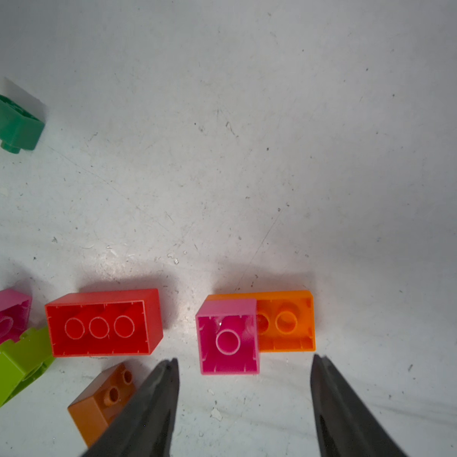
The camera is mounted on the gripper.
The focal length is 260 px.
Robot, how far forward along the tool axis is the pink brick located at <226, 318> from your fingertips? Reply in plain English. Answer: In the gripper's forward direction, the gap from the tips to the pink brick located at <226, 318> measures 4.2 centimeters.
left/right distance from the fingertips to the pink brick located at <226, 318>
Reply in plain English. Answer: Seen from the wrist camera, the pink brick located at <226, 318> is offset from the fingertips by 1.0 centimeters left.
